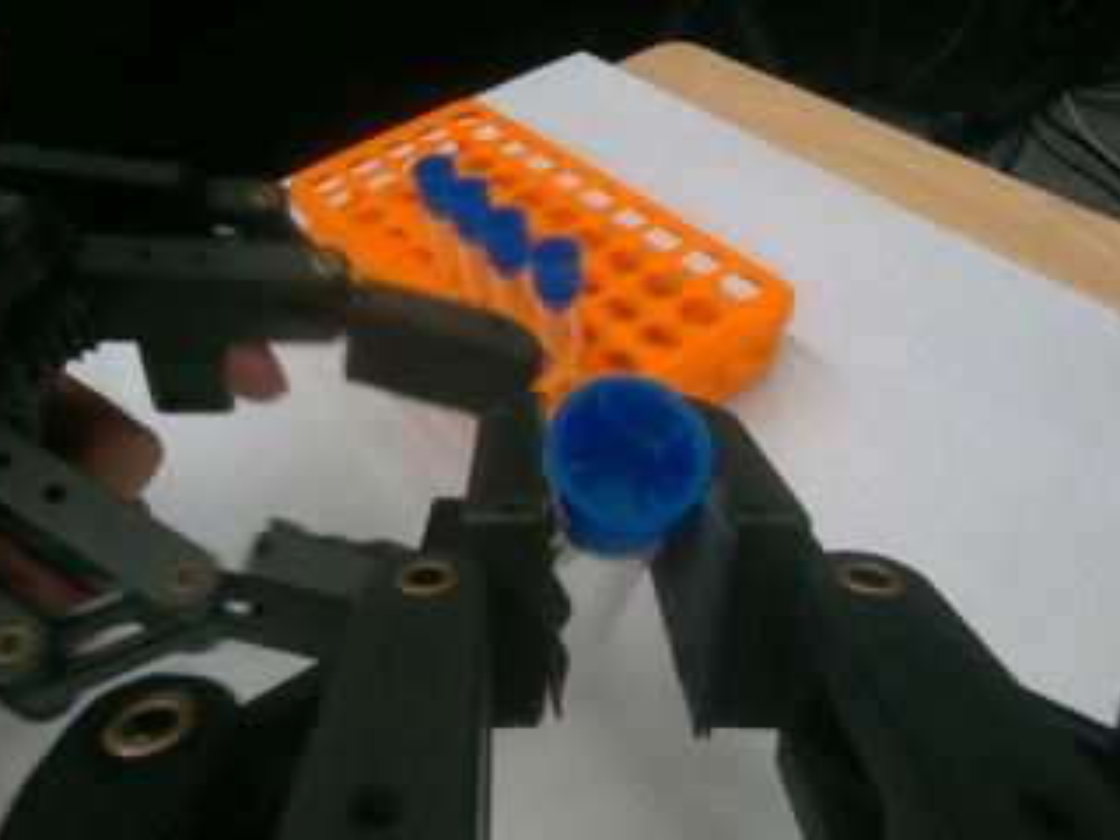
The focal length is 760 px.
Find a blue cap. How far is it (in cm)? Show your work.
Location: (628, 449)
Edge pixels: (604, 380), (657, 540)
Size in pixels = sqrt((657 - 604)^2 + (540 - 380)^2) = 169 px
Physical size: about 1.9 cm
Distance from the camera = focal length * physical size / size in pixels = 760 * 1.9 / 169 = 8.5 cm
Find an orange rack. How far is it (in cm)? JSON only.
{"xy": [684, 306], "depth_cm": 30.8}
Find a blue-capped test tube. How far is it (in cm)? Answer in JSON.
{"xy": [558, 250], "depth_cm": 23.2}
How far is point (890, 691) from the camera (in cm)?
5.5
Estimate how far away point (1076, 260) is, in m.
0.40
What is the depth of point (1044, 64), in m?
1.48
